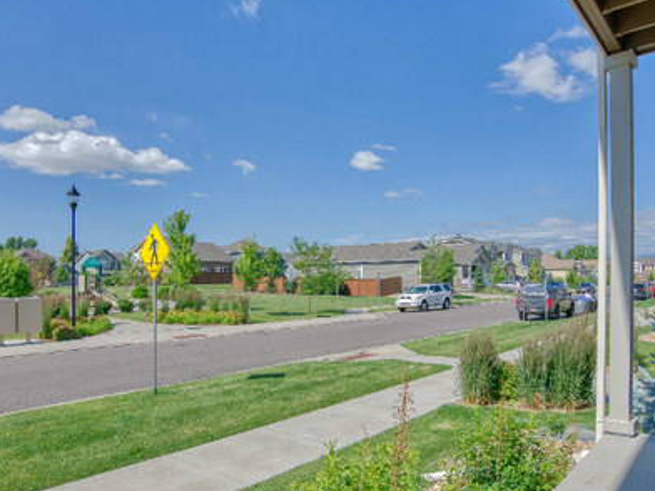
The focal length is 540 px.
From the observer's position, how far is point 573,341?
7.61m

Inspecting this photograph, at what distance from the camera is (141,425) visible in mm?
6798

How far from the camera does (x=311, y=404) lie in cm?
783

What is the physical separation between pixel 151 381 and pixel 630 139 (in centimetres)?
897

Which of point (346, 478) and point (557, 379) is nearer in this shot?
point (346, 478)

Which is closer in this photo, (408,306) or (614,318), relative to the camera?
(614,318)

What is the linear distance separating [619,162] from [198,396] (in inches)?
264

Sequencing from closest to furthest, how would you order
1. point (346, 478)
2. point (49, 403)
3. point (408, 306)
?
point (346, 478) → point (49, 403) → point (408, 306)

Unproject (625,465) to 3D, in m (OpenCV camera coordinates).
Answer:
(2.28, 1.68, 4.03)

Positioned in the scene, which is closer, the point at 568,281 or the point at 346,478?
the point at 346,478

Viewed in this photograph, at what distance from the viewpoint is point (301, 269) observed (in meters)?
33.8

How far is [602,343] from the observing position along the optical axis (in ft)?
16.0

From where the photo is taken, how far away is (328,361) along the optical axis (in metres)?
12.2

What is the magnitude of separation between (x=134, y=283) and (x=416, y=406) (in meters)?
40.9

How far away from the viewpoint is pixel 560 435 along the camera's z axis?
537 cm

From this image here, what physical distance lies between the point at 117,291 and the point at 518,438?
52073 millimetres

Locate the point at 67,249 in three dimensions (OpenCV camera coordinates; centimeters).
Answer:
(-3552, 78, 7431)

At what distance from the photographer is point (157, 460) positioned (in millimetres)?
5512

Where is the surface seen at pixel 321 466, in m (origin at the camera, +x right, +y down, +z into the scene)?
(-0.06, 2.14, 5.07)

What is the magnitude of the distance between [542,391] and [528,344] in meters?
0.71

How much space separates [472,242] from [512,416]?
74.0m

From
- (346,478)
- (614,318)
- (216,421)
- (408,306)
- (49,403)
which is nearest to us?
(346,478)

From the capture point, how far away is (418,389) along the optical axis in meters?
8.92
